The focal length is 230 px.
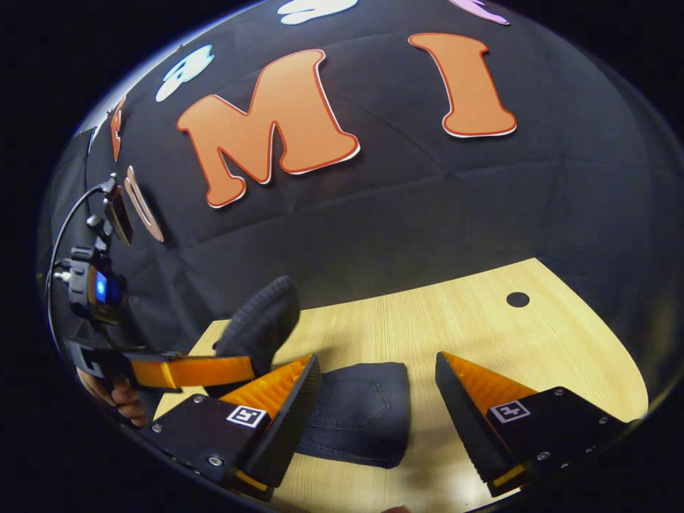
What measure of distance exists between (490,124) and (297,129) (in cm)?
35.7

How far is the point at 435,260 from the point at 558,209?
13.71 inches

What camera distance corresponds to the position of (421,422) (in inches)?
9.16

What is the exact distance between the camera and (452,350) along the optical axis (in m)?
0.339

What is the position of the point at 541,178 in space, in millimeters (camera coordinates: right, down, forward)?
(408, -195, 314)

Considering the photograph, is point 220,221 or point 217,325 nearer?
point 220,221

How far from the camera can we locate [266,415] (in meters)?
0.069

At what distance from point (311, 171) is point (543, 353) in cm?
55.0

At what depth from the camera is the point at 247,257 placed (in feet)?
1.783

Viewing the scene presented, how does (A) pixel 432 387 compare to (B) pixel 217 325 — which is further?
(B) pixel 217 325

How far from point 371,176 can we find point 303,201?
142mm

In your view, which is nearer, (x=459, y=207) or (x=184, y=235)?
(x=459, y=207)

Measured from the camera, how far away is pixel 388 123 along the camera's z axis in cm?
32.8

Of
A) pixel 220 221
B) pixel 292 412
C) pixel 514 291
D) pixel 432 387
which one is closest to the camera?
pixel 292 412

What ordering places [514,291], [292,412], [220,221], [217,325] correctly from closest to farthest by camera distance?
[292,412] < [514,291] < [220,221] < [217,325]

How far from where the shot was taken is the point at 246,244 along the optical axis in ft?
1.702

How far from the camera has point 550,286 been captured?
32.8cm

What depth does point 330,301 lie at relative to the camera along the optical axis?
0.605 metres

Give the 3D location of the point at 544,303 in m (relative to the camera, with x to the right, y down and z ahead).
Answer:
(0.394, 0.103, 0.307)

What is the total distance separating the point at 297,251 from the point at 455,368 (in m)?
0.448

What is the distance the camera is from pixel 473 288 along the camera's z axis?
1.475ft

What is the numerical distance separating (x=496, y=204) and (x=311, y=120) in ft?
1.317

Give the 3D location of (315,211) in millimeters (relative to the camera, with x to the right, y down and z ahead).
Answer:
(-55, -100, 447)
